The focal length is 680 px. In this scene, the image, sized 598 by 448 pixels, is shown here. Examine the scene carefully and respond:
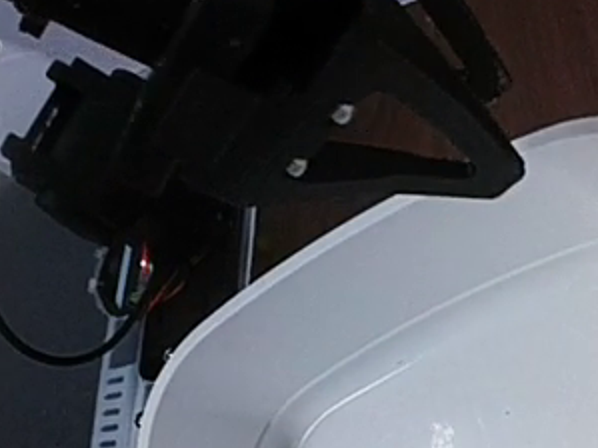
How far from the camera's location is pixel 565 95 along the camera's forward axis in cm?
34.9

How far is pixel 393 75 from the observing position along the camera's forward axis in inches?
5.53

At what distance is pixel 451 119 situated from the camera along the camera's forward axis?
157mm

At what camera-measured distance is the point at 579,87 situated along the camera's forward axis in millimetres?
346

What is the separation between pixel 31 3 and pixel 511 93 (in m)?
0.291

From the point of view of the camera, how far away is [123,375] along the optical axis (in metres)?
0.442

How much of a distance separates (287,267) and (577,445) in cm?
14.5

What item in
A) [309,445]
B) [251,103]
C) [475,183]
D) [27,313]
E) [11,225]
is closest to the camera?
[251,103]

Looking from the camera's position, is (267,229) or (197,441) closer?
(197,441)

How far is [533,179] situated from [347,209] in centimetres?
15.2

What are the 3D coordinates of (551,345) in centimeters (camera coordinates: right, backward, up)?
(11.1, -28.4, -5.4)

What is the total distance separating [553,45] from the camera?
37.1 centimetres

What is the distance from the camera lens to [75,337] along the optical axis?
49.5 centimetres

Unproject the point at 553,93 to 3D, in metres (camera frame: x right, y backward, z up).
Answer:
(0.139, -0.353, 0.074)

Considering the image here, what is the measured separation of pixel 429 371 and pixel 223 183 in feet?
0.625

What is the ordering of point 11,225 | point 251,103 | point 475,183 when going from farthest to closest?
point 11,225 > point 475,183 > point 251,103

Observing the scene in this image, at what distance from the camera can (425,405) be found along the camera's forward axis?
1.006 feet

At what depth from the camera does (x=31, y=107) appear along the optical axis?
1.095 ft

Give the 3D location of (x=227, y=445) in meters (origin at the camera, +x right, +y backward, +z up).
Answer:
(-0.037, -0.318, -0.106)

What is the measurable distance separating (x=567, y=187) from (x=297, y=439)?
0.601ft

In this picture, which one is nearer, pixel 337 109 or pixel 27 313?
pixel 337 109

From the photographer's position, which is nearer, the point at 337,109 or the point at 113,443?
the point at 337,109

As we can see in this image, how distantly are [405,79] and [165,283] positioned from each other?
1.076 ft
